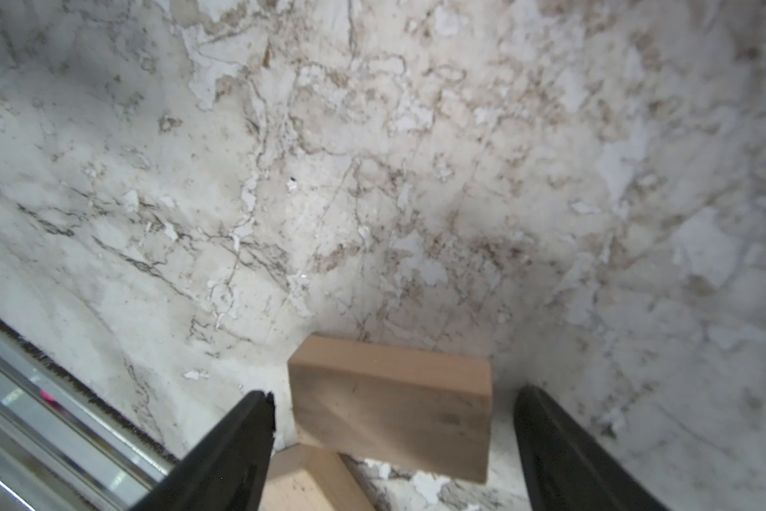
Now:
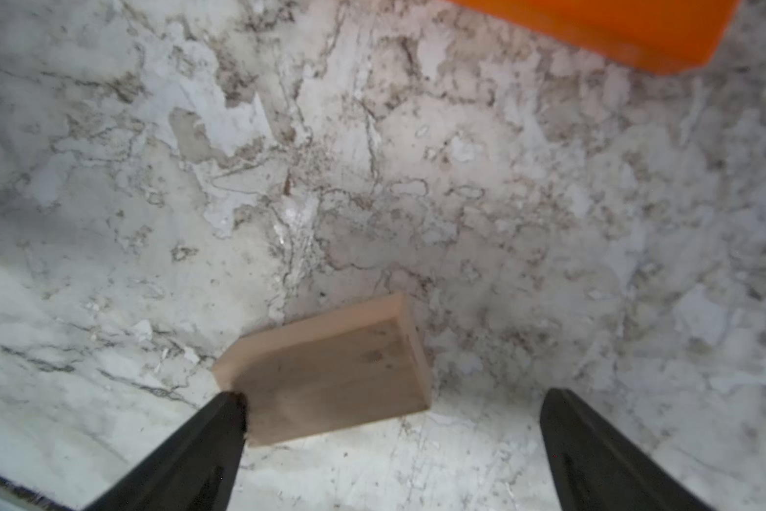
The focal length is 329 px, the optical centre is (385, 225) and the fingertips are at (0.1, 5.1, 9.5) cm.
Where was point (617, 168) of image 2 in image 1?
[621, 53]
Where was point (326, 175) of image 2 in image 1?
[304, 47]
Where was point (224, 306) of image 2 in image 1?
[202, 184]
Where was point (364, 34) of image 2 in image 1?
out of view
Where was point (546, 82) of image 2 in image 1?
out of view
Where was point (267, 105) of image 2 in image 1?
out of view
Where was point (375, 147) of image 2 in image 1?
[355, 16]
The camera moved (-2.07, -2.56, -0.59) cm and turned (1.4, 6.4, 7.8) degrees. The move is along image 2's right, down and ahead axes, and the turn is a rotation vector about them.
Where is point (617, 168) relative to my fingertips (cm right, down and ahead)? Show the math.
Same point in image 1: (621, 53)
Lens distortion: small
Corrected for the turn = (621, 53) rotated by (-1.4, -6.4, -7.8) degrees = (545, 48)
Disparity in y = 48 − 168 = -120 px
Pixels from centre = 48 − 225 = -177 px
Depth = (focal length × move down − pixels from centre × move ahead) ÷ disparity = (329 × (-2.56) − (-177) × (-0.59)) ÷ (-120) = (-842.24 − 104.43) ÷ (-120) = -946.67 ÷ (-120) = 7.9 cm
Right of the camera = (x − centre x) × depth ÷ focal length = (617 − 385) × 7.9 ÷ 329 = 5.6 cm
Down from the camera = (y − centre y) × depth ÷ focal length = (168 − 225) × 7.9 ÷ 329 = -1.4 cm
Offset = (right, down, depth) − fingertips = (5.6, -1.4, 7.9) − (0.1, 5.1, 9.5) = (5.5, -6.5, -1.6) cm
Between the fingers? no
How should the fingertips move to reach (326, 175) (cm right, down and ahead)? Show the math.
Same point in image 1: (304, 47)
Lens distortion: small
Corrected for the turn = (304, 47) rotated by (-1.4, -6.4, -7.8) degrees = (241, 66)
Disparity in y = 66 − 175 = -109 px
Pixels from centre = 66 − 225 = -159 px
Depth = (focal length × move down − pixels from centre × move ahead) ÷ disparity = (329 × (-2.56) − (-159) × (-0.59)) ÷ (-109) = (-842.24 − 93.81) ÷ (-109) = -936.05 ÷ (-109) = 8.6 cm
Right of the camera = (x − centre x) × depth ÷ focal length = (326 − 385) × 8.6 ÷ 329 = -1.5 cm
Down from the camera = (y − centre y) × depth ÷ focal length = (175 − 225) × 8.6 ÷ 329 = -1.3 cm
Offset = (right, down, depth) − fingertips = (-1.5, -1.3, 8.6) − (0.1, 5.1, 9.5) = (-1.6, -6.4, -0.9) cm
Between the fingers? no
